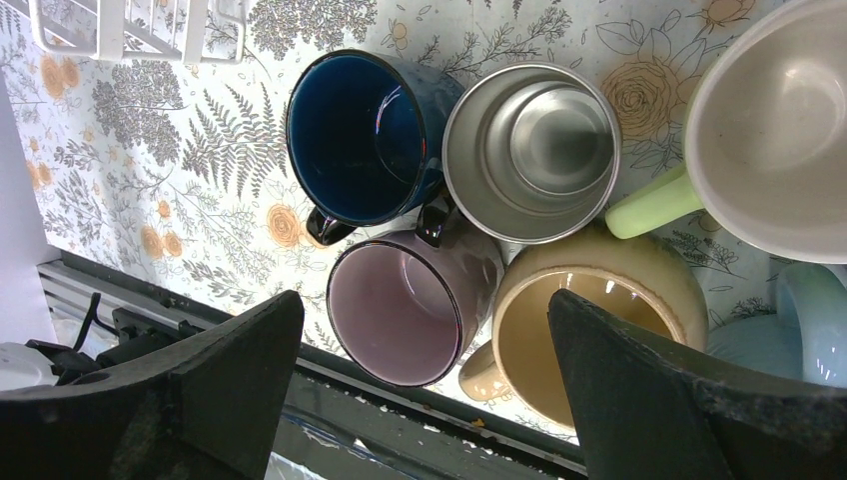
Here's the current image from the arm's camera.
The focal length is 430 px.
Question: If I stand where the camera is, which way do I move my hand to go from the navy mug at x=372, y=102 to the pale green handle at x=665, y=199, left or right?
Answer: right

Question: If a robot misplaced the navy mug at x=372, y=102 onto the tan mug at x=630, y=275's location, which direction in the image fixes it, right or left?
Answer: left

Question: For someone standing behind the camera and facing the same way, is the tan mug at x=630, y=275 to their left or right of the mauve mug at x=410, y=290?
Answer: right

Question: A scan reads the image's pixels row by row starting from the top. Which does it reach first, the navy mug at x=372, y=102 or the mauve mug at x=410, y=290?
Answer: the navy mug

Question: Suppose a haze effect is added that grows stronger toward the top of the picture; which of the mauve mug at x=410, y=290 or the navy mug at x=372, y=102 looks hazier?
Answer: the navy mug

